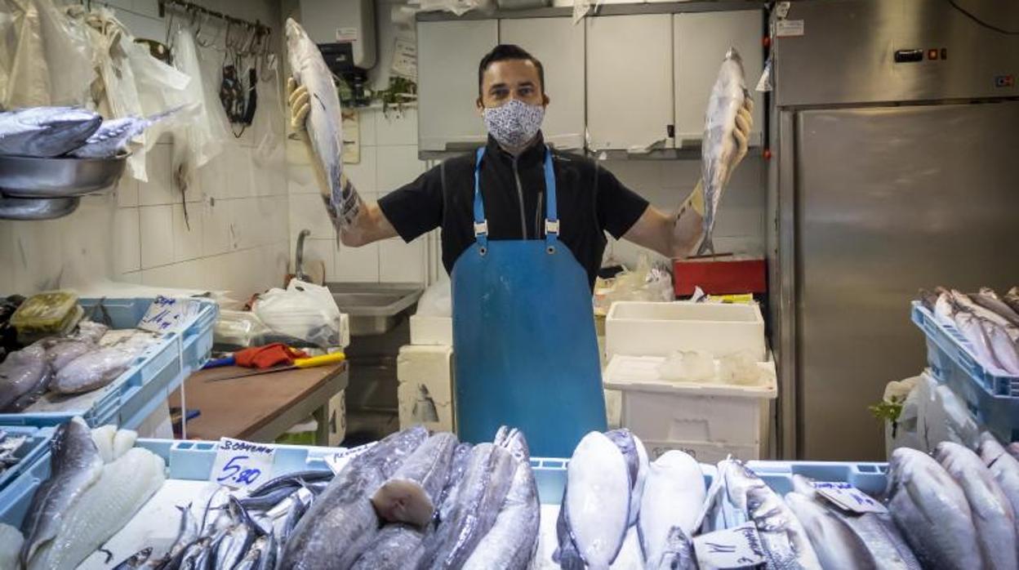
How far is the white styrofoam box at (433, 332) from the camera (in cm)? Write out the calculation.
Opposite edges: (409, 330), (452, 330)
True size ≈ 22.8 cm
Apparent size = 452 − 409 = 43 px
Focal length ≈ 800 px
Depth = focal length × true size ÷ apparent size = 800 × 22.8 ÷ 43 = 424.2 cm
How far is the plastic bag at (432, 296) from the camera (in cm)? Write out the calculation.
Opposite edges: (443, 278), (443, 317)
True size ≈ 21.9 cm
Apparent size = 317 − 278 = 39 px
Depth = focal length × true size ÷ apparent size = 800 × 21.9 ÷ 39 = 449.2 cm
